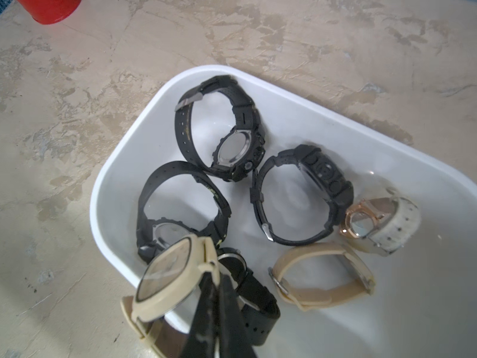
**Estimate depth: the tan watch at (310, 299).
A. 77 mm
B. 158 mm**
B.

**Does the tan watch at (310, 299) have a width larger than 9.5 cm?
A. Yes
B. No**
B.

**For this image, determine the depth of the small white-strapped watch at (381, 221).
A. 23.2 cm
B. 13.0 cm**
B.

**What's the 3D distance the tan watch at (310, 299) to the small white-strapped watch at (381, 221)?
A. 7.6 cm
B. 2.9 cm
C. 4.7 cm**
A.

